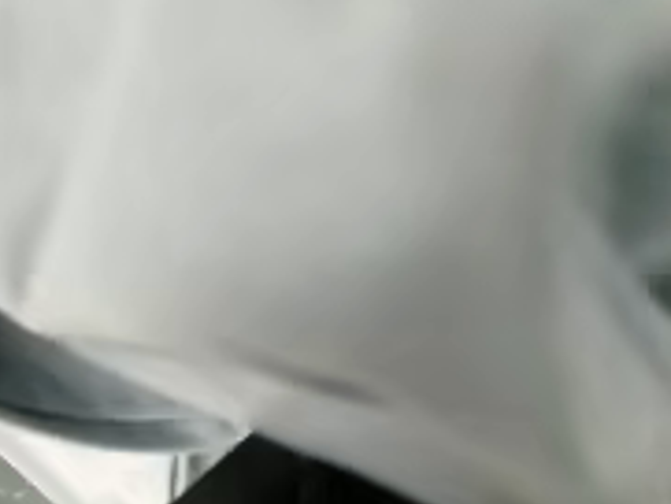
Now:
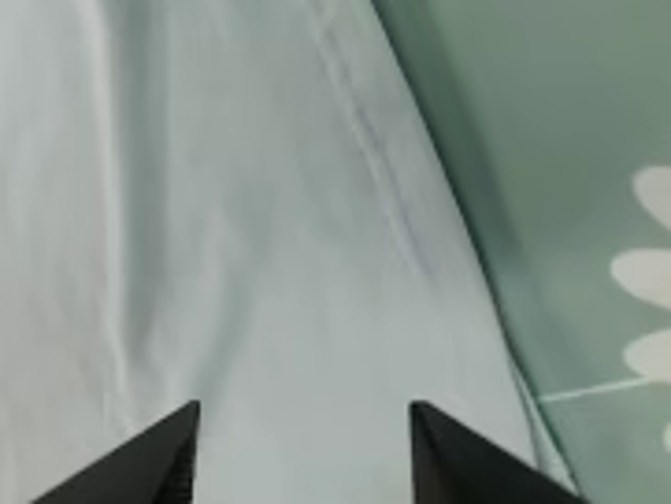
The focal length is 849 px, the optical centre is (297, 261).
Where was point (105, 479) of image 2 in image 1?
on the gripper
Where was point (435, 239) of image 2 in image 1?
out of view
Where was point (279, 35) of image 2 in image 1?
out of view
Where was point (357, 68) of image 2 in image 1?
out of view
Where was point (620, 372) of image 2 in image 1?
out of view
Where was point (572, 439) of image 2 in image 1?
out of view
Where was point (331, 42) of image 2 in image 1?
out of view
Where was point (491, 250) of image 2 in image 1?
out of view
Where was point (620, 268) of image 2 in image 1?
out of view
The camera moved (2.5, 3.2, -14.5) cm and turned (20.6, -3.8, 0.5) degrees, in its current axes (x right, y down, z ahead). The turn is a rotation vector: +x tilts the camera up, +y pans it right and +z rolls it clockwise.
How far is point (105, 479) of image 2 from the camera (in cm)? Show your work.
Same point in image 1: it moves with the camera, so can't triangulate
Estimated depth ≈ 14.6 cm
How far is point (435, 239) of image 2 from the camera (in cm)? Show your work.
Same point in image 1: out of view, so can't triangulate
Estimated depth ≈ 22.6 cm
